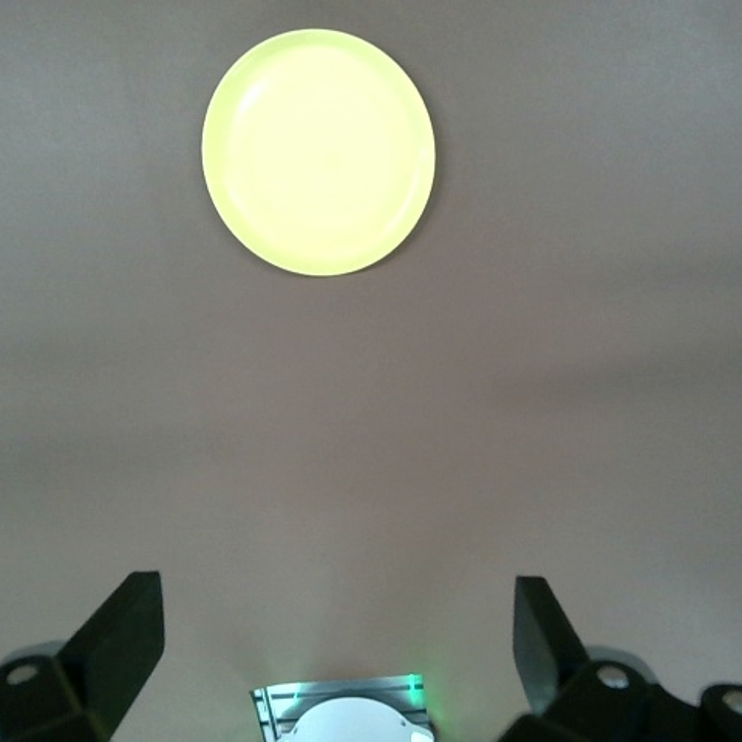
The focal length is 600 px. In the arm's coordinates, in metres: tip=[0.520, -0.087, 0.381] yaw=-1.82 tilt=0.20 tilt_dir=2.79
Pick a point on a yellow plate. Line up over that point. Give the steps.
Yellow plate: at (316, 135)
Spot straight below the gripper: (375, 308)
Offset right in the picture: about -0.046 m
Offset up in the picture: about 0.143 m
Picture right, in the arm's axes = (cos(yaw), sin(yaw)) = (cos(-1.82), sin(-1.82)) = (-0.247, -0.969)
Picture up, in the arm's axes = (-sin(yaw), cos(yaw)) = (0.969, -0.247)
Move = offset right * picture right + offset up * picture up = -0.046 * (-0.247, -0.969) + 0.143 * (0.969, -0.247) = (0.150, 0.009) m
New position = tip + move = (0.520, -0.087) + (0.150, 0.009) = (0.670, -0.078) m
Distance to move = sqrt(0.150^2 + 0.009^2) = 0.150 m
Lined up before the move (within 0.02 m)? 0.150 >= 0.02, so no
